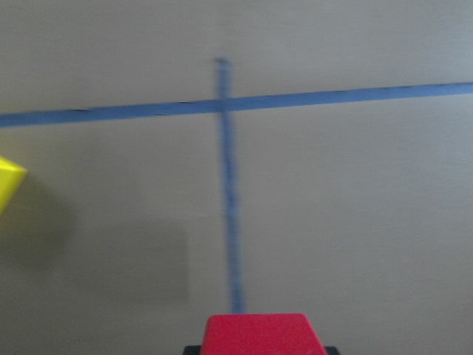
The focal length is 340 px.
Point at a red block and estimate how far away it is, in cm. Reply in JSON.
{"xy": [232, 334], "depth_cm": 15.0}
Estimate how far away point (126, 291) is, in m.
0.243
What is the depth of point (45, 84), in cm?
24.2
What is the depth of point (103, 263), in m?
0.242
